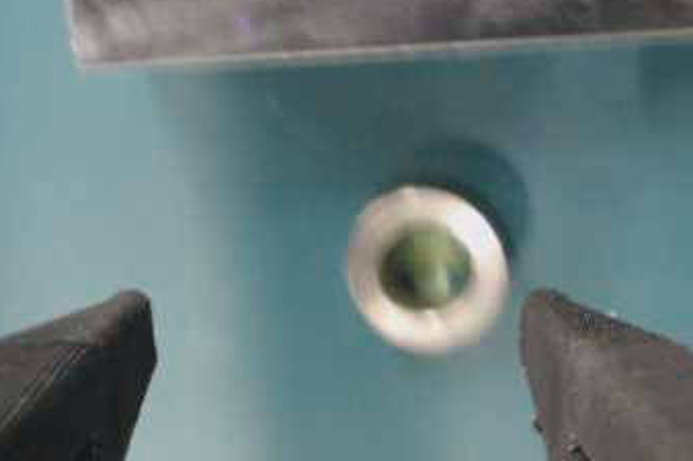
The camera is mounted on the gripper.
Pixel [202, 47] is 1.0 inches above the table.
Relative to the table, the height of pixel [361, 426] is 0.0 inches.
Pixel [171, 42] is 1.0 inches above the table.
